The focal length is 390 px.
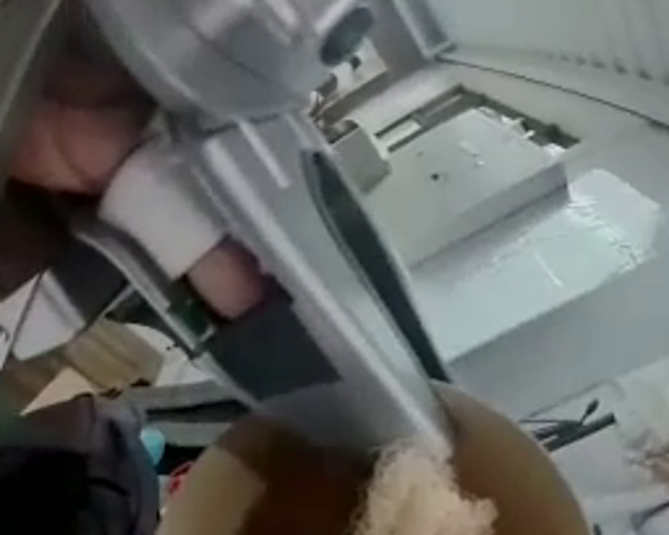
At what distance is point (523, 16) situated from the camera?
9.675 feet

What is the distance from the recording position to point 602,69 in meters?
2.25

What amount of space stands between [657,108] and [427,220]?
159.7cm

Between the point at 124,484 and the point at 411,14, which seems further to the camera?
the point at 411,14

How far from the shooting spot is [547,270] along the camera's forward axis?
0.89 meters

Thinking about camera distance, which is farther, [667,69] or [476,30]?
[476,30]

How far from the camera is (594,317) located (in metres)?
0.80

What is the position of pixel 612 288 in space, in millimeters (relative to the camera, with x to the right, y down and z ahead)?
(621, 21, 762)

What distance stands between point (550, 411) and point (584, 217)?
55.4 centimetres

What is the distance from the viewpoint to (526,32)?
304.9 cm

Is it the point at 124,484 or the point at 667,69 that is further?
the point at 667,69

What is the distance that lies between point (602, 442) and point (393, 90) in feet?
17.72

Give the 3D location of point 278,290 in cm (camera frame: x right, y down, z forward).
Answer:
(-1.0, 0.4, 7.3)

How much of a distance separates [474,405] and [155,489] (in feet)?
1.42

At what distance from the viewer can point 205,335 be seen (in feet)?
0.26

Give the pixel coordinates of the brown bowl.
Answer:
(252,497)

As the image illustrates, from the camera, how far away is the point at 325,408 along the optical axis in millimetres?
85

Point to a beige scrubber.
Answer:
[416,502]

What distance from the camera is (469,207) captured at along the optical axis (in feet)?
3.81
